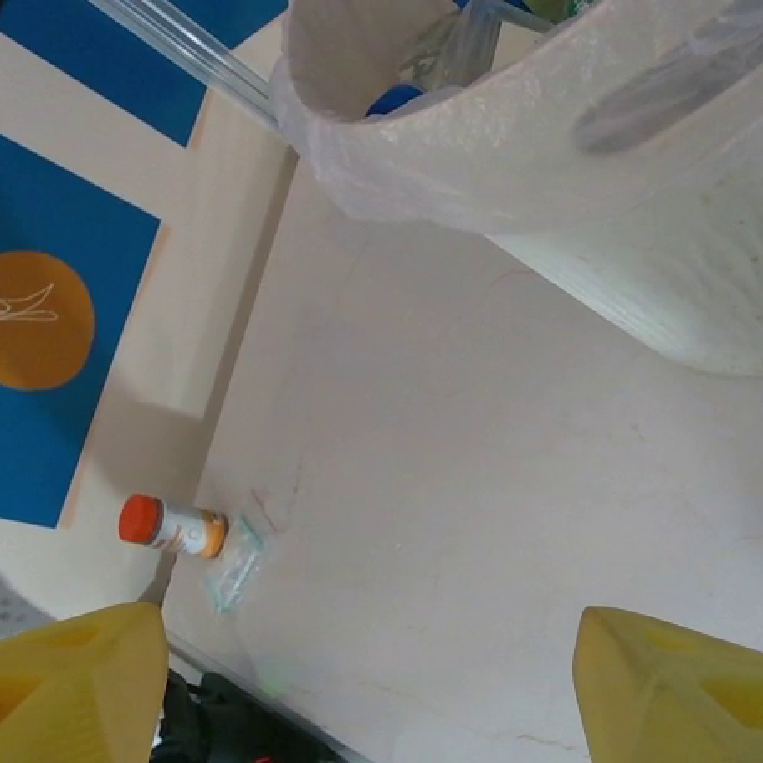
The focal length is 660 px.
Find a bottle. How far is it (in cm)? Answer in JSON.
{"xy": [191, 531], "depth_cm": 71.3}
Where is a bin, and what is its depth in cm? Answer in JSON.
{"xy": [686, 159], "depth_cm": 20.9}
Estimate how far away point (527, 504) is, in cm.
48.0
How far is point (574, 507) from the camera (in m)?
0.452
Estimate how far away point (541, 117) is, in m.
0.190
